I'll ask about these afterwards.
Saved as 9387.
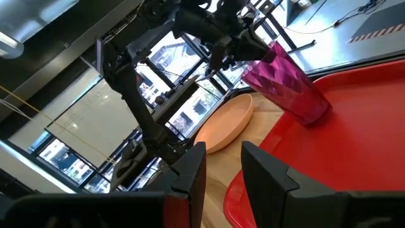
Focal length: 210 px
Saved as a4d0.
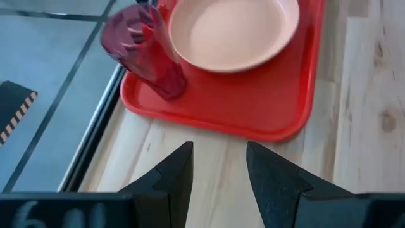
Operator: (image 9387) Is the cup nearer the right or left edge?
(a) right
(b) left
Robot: (a)
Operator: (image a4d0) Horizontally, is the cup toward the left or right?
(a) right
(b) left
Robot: (b)
